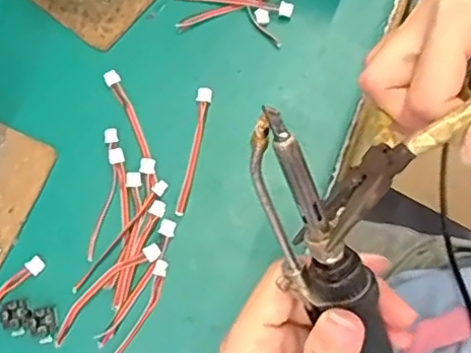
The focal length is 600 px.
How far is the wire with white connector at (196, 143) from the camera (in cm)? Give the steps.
Edges: (206, 86), (181, 216)
Real size ≈ 7.7 cm
Size in pixels = sqrt((206 - 181)^2 + (216 - 86)^2) = 132 px
Distance from the camera = focal length * real size / size in pixels = 600 * 7.7 / 132 = 35.0 cm
